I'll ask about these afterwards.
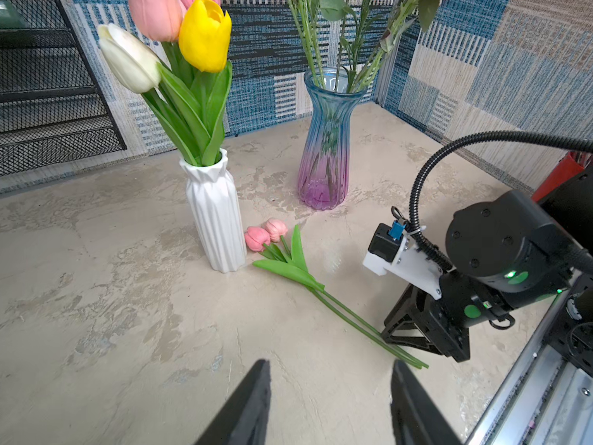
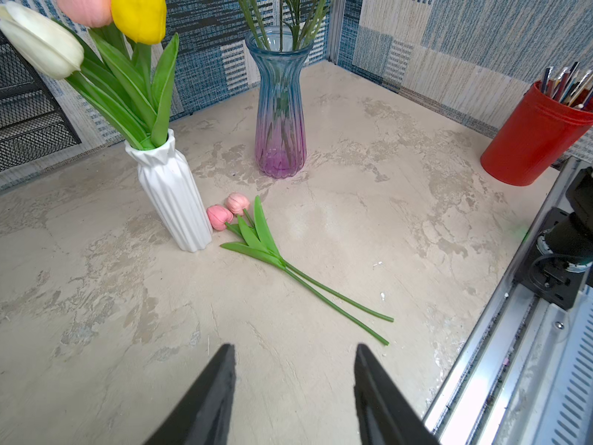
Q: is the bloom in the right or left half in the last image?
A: left
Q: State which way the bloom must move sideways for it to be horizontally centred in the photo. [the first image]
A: right
